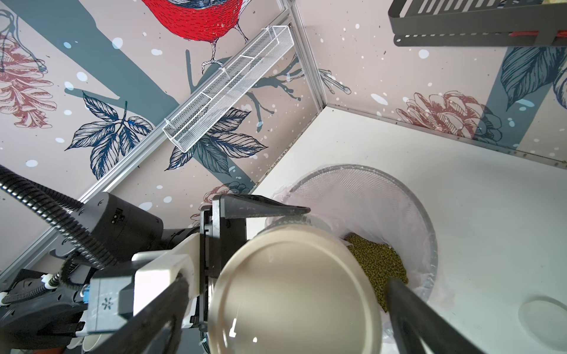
Q1. From where this photo was taken, how far away is the round cream lid (inches)?
A1. 3.7

